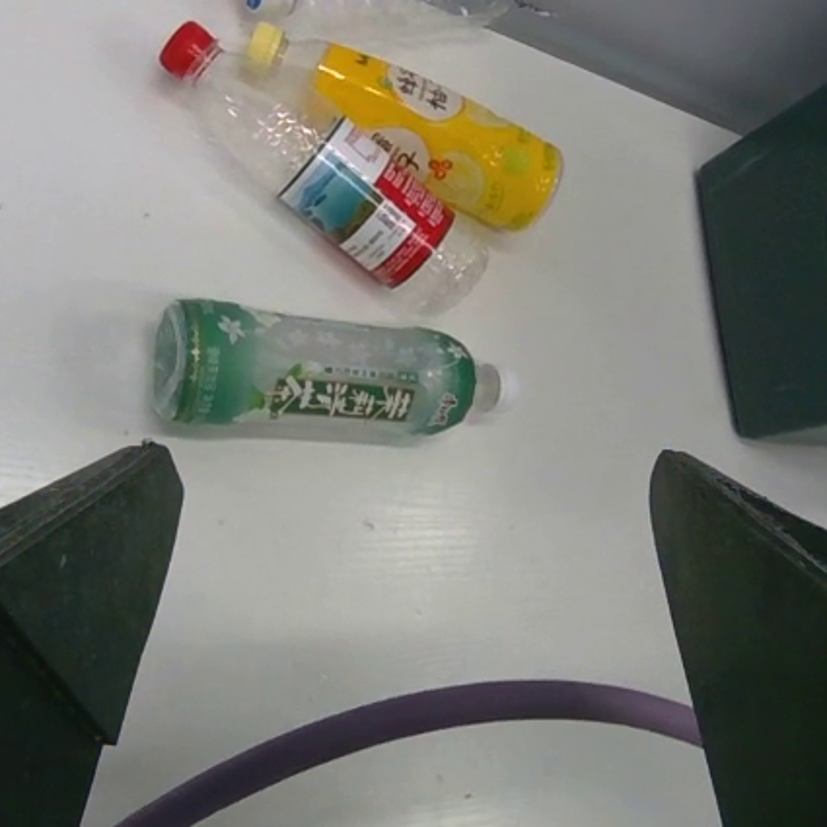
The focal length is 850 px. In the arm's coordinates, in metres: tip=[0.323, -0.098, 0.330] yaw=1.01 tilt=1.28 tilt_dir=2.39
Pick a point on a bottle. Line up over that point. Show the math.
Bottle: pixel (343, 183)
Where the gripper would land: (69, 585)
Offset right in the image ≈ 0.107 m
Offset up in the image ≈ 0.229 m
Image right, in the arm's axes = (cos(yaw), sin(yaw)) = (cos(1.01), sin(1.01)) = (0.532, 0.847)
Image up, in the arm's axes = (-sin(yaw), cos(yaw)) = (-0.847, 0.532)
Move = offset right * image right + offset up * image up = 0.107 * (0.532, 0.847) + 0.229 * (-0.847, 0.532) = (-0.137, 0.212) m
Goal = tip + move = (0.323, -0.098) + (-0.137, 0.212) = (0.186, 0.114) m
Length of the move = sqrt((-0.137)^2 + 0.212^2) = 0.252 m
Already lined up (within 0.02 m)? 0.252 >= 0.02, so no
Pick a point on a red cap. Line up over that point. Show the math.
Red cap: pixel (187, 47)
Where the gripper would land: (69, 585)
Offset right in the image ≈ 0.012 m
Offset up in the image ≈ 0.292 m
Image right, in the arm's axes = (cos(yaw), sin(yaw)) = (cos(1.01), sin(1.01)) = (0.532, 0.847)
Image up, in the arm's axes = (-sin(yaw), cos(yaw)) = (-0.847, 0.532)
Move = offset right * image right + offset up * image up = 0.012 * (0.532, 0.847) + 0.292 * (-0.847, 0.532) = (-0.241, 0.166) m
Goal = tip + move = (0.323, -0.098) + (-0.241, 0.166) = (0.082, 0.068) m
Length of the move = sqrt((-0.241)^2 + 0.166^2) = 0.293 m
Already lined up (within 0.02 m)? 0.293 >= 0.02, so no
